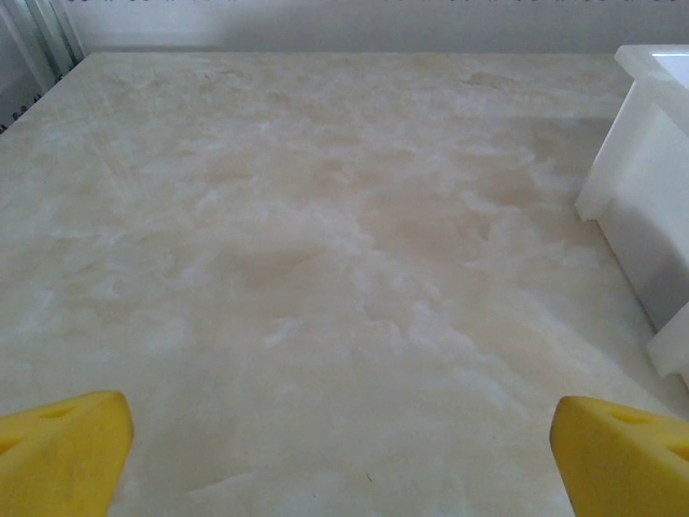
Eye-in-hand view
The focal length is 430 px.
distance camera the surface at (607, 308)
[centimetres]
19.1
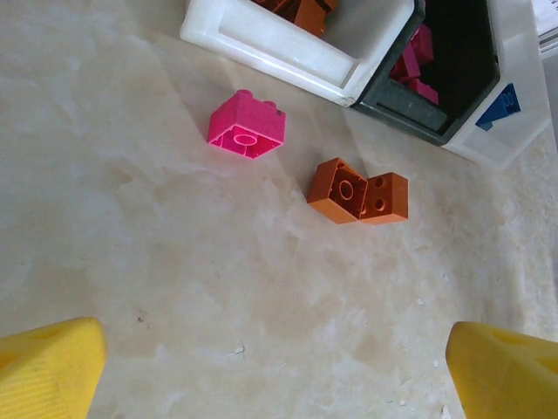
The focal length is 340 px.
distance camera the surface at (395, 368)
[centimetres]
26.0
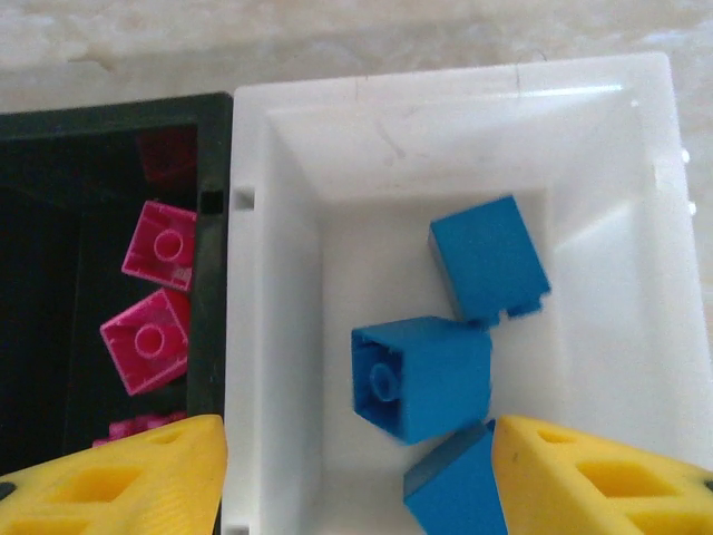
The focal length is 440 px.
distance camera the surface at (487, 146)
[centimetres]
14.5
